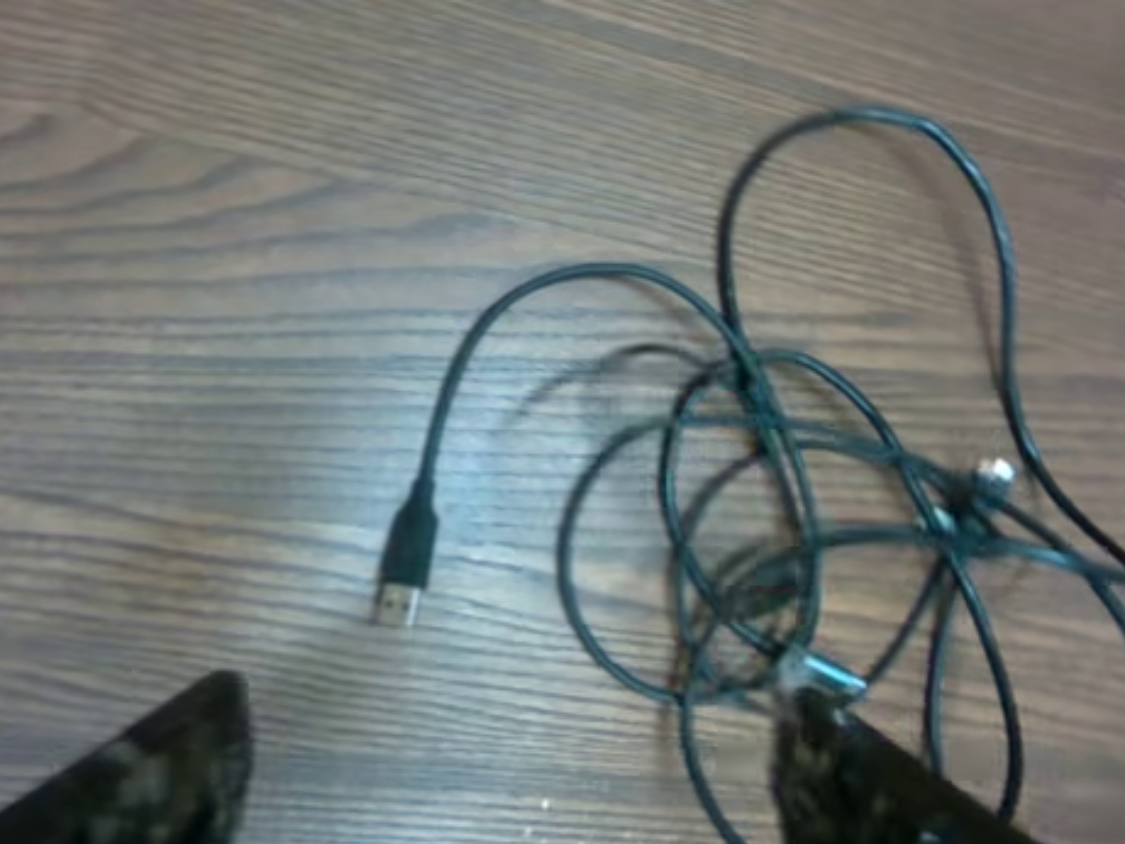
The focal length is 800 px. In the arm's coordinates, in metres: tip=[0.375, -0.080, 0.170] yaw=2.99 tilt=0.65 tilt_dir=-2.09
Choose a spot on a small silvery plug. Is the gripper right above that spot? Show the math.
Small silvery plug: pixel (398, 591)
Spot straight below the gripper: (377, 615)
Offset right in the picture ≈ 0.006 m
Offset up in the picture ≈ 0.008 m
Picture right, in the arm's axes = (cos(yaw), sin(yaw)) = (cos(2.99), sin(2.99)) = (-0.989, 0.151)
Picture up, in the arm's axes = (-sin(yaw), cos(yaw)) = (-0.151, -0.989)
Move = offset right × picture right + offset up × picture up = 0.006 × (-0.989, 0.151) + 0.008 × (-0.151, -0.989) = (-0.007, -0.007) m
New position = tip + move = (0.375, -0.080) + (-0.007, -0.007) = (0.368, -0.087) m
Distance to move = √((-0.007)² + (-0.007)²) = 0.010 m
Lined up (within 0.02 m)? 0.010 < 0.02, so yes
